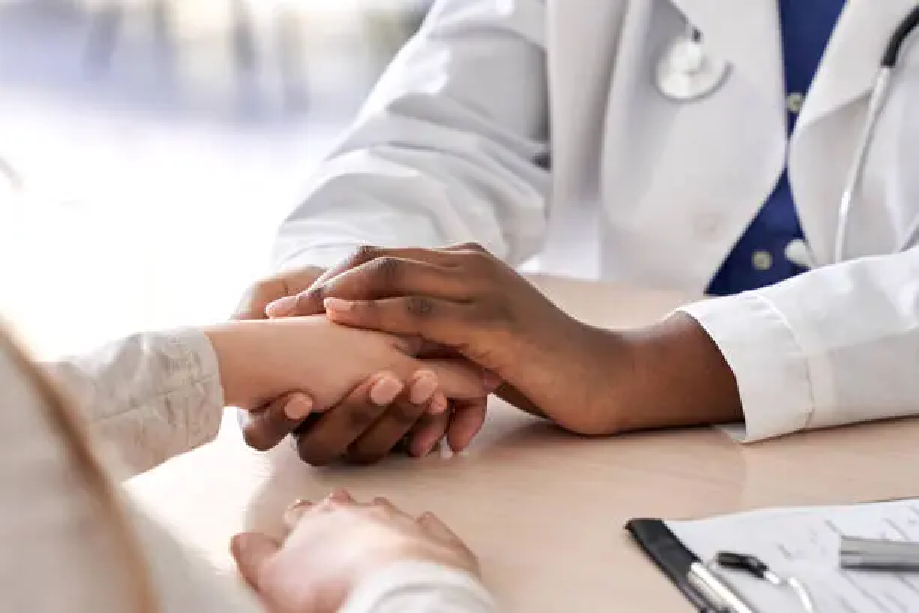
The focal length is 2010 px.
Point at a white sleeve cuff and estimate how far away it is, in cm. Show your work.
Position in the image: (760, 364)
Opposite edges: (729, 296), (792, 431)
Size in the image = √((792 - 729)² + (431 - 296)²) = 149 px
True size ≈ 8.6 cm
Depth = focal length · true size / size in the image = 2010 · 8.6 / 149 = 116.0 cm
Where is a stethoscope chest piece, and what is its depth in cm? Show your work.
Position in the image: (688, 71)
Opposite edges: (656, 71), (727, 69)
Size in the image = √((727 - 656)² + (71 - 69)²) = 71 px
True size ≈ 5.3 cm
Depth = focal length · true size / size in the image = 2010 · 5.3 / 71 = 150.0 cm
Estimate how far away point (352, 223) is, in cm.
136.2
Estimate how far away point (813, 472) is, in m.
1.08
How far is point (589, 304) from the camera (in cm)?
135.6
